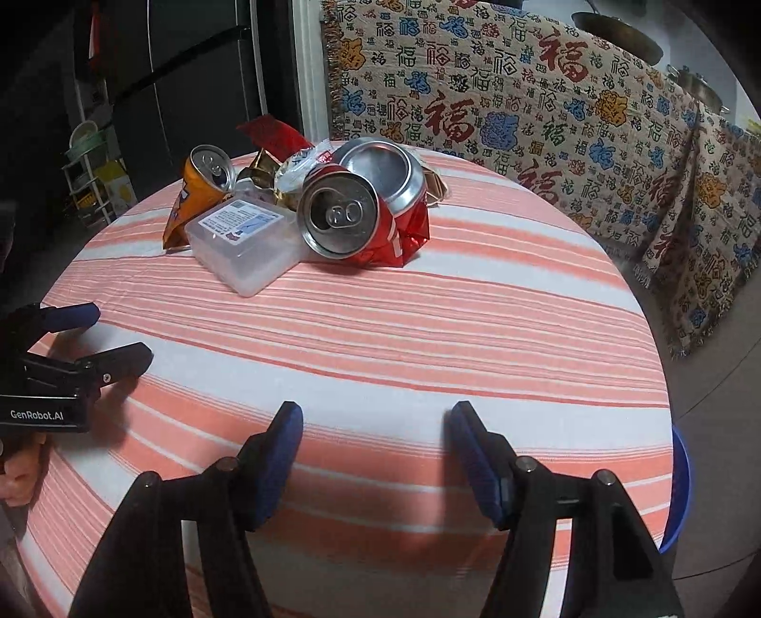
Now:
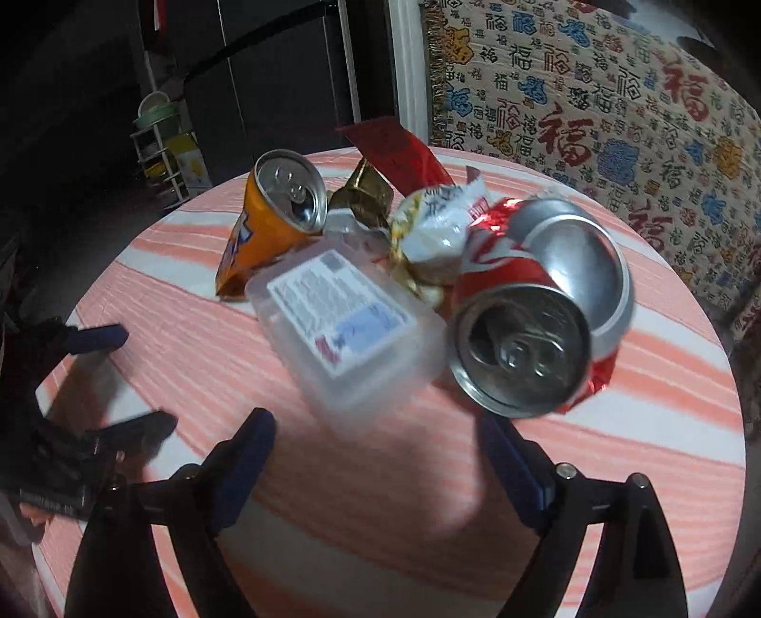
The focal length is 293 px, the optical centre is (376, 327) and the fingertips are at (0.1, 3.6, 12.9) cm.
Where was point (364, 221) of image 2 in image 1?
[260, 185]
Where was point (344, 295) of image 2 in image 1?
[243, 215]
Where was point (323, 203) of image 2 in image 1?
[233, 177]
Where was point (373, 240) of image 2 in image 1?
[266, 195]
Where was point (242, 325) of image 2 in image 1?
[183, 262]
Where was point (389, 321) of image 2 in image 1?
[268, 219]
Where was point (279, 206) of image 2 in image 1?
[205, 175]
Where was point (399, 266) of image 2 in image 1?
[279, 202]
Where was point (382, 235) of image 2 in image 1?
[271, 192]
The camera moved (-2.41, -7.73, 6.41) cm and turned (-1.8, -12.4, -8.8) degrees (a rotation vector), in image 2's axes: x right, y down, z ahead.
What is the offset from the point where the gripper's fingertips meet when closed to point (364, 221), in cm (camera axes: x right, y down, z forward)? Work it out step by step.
Match in image 1: (260, 185)
Lens distortion: too large to triangulate
Depth by eye ~ 15.9 cm
Right of the camera ~ -0.7 cm
Down from the camera ~ -6.1 cm
From the fingertips = (right, down, depth) - fingertips = (-0.7, -6.1, 15.9) - (0.1, 3.6, 12.9) = (-0.8, -9.7, 3.0) cm
If I closed now, would that point be between the fingertips? no
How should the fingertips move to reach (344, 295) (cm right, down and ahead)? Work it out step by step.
Match in image 1: (243, 215)
Lens distortion: too large to triangulate
Depth by eye ~ 12.0 cm
Right of the camera = (x - centre x) * depth / focal length = (344 - 376) * 12.0 / 293 = -1.3 cm
Down from the camera = (y - centre y) * depth / focal length = (295 - 327) * 12.0 / 293 = -1.3 cm
From the fingertips = (right, down, depth) - fingertips = (-1.3, -1.3, 12.0) - (0.1, 3.6, 12.9) = (-1.4, -4.9, -0.9) cm
If I closed now, would that point be between the fingertips? no
